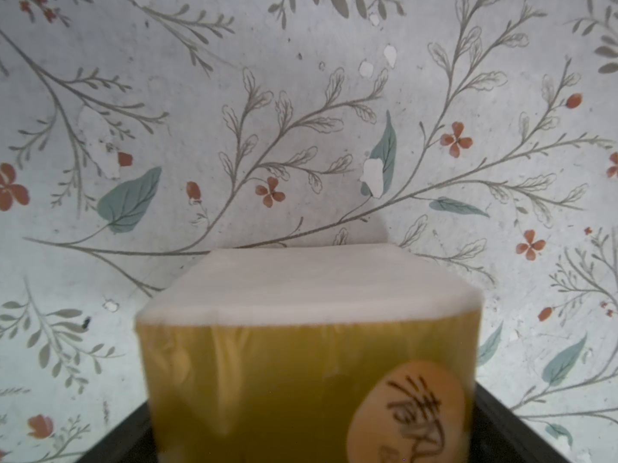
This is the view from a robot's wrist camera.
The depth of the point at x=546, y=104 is 12.4 centimetres.
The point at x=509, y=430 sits 6.5 centimetres from the camera.
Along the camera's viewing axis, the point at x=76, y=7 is 11.9 centimetres out.
